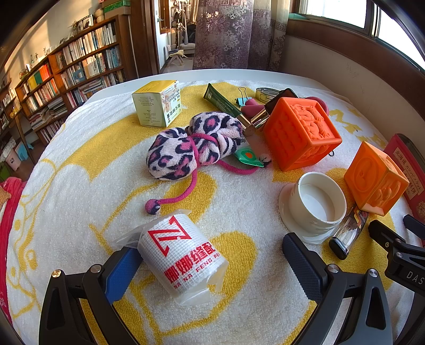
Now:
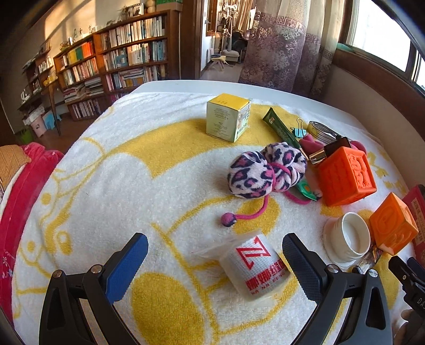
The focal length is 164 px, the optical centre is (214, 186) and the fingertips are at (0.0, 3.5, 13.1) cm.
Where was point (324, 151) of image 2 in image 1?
[265, 110]
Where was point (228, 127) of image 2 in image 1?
[156, 113]
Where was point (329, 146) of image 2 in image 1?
[270, 103]
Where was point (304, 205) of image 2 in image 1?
[249, 175]
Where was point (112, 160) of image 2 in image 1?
[61, 174]
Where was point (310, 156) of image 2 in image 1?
[251, 120]
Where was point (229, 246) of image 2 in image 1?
[142, 230]
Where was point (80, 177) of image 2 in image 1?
[39, 197]
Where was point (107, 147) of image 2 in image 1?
[58, 163]
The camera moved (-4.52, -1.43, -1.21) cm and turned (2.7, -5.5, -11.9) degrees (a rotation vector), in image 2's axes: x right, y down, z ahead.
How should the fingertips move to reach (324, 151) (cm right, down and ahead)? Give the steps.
Match in image 1: (265, 110)
Lens distortion: too large to triangulate
Depth by eye: about 14.9 cm
Right of the camera: about 12.1 cm
Down from the camera: about -4.0 cm
From the fingertips = (right, down, depth) - fingertips = (12.1, -4.0, 14.9) - (0.0, 3.5, 13.1) = (12.1, -7.5, 1.8) cm
Is that point where the fingertips would close? no
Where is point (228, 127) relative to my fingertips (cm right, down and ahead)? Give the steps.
Match in image 1: (156, 113)
Lens distortion: too large to triangulate
Depth by eye: about 17.5 cm
Right of the camera: about 1.5 cm
Down from the camera: about -6.6 cm
From the fingertips = (right, down, depth) - fingertips = (1.5, -6.6, 17.5) - (0.0, 3.5, 13.1) = (1.5, -10.1, 4.4) cm
Is that point where the fingertips would close? no
